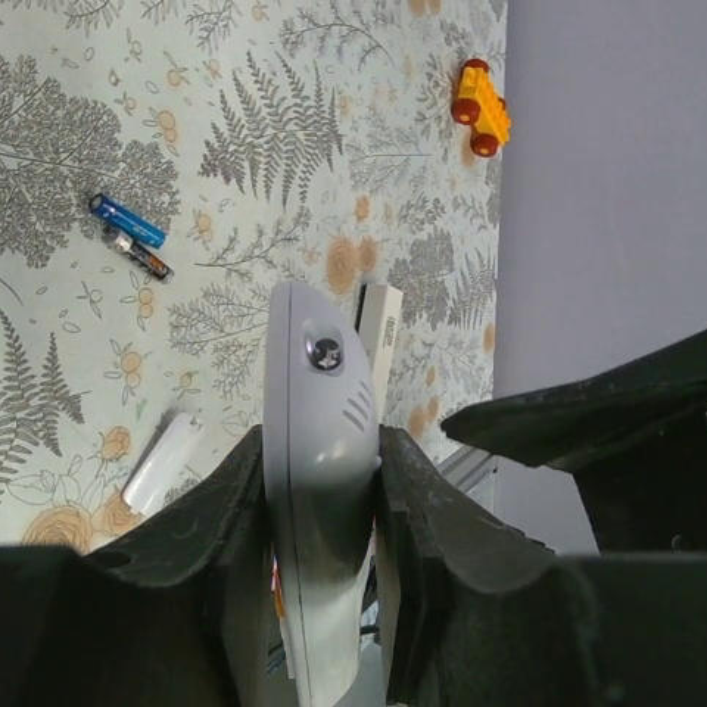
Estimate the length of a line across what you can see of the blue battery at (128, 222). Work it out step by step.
Real size ≈ 4.2 cm
Edges: (92, 200), (163, 243)
Apparent size = √((163 - 92)² + (243 - 200)²) = 83 px
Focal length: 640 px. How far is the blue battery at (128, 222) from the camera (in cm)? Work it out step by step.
Depth = focal length × real size / apparent size = 640 × 4.2 / 83 = 32.4 cm
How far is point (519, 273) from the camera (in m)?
0.827
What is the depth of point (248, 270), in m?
0.412
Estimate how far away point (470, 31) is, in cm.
66.8
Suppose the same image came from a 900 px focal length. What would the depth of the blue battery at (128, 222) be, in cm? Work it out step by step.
Depth = focal length × real size / apparent size = 900 × 4.2 / 83 = 45.5 cm
